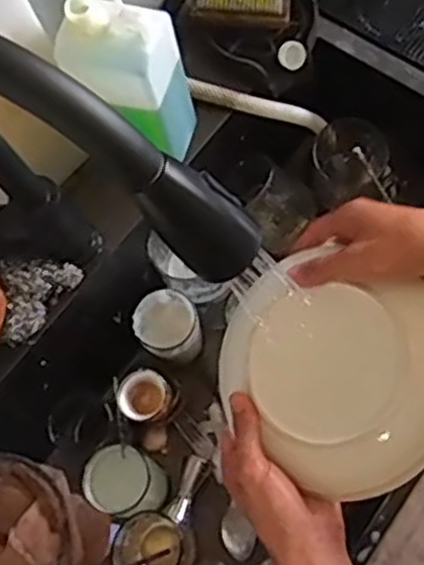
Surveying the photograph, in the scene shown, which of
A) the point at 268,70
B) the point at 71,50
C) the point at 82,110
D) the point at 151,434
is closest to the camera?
the point at 82,110

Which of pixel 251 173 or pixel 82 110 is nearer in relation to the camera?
pixel 82 110

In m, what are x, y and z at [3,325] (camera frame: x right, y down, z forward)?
(-0.192, 0.039, 0.709)

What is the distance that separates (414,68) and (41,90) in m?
0.536

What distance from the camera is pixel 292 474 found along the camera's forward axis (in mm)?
584

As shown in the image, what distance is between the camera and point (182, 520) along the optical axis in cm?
84.7

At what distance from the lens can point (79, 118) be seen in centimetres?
37.5

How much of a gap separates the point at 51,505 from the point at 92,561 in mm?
60

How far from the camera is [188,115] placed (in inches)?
29.99

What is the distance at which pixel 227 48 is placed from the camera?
0.794 metres

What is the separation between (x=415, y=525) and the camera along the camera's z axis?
2.086 feet

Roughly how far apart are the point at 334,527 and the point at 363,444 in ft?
0.216

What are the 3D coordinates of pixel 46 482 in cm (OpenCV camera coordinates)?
(-14.4, 17.4, 67.6)

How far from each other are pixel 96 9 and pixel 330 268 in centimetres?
29.3

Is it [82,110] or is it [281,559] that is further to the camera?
[281,559]

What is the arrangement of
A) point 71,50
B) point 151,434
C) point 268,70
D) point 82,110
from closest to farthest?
point 82,110
point 71,50
point 268,70
point 151,434

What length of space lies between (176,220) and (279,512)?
0.256 meters

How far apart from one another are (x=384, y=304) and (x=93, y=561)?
338 mm

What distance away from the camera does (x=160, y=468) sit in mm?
881

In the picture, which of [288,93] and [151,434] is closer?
[288,93]

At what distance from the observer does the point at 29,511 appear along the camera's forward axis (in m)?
0.661

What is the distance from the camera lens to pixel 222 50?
31.29 inches

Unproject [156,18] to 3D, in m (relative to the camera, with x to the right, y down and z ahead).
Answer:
(-0.047, -0.225, 0.616)
